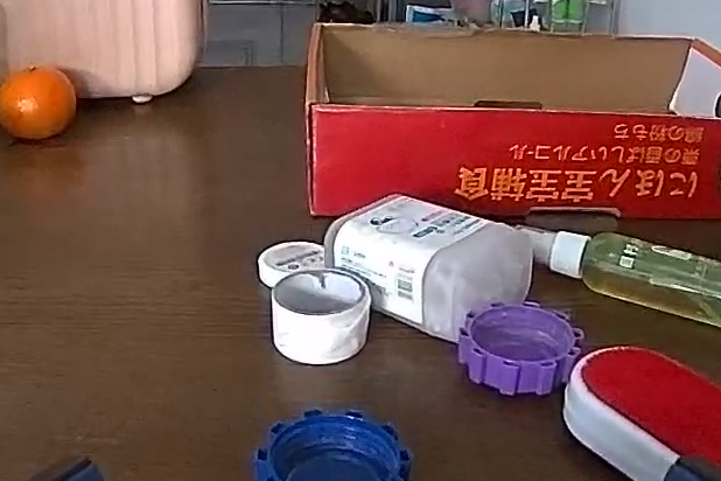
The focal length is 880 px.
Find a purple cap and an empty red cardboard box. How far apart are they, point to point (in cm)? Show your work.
Purple cap: pixel (517, 348), depth ≈ 38.3 cm
Empty red cardboard box: pixel (555, 161), depth ≈ 51.7 cm
Difference in the image plane ≈ 10.6 cm
Depth difference = 51.7 - 38.3 = 13.4 cm
Straight-line distance = √(difference in the image plane² + depth difference²) = √(10.6² + 13.4²) = 17.1 cm
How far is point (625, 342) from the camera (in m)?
0.413
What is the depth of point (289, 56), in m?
3.750
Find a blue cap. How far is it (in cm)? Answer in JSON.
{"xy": [334, 473], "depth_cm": 31.7}
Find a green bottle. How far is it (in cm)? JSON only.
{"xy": [660, 280], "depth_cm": 42.5}
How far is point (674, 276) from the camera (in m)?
0.422
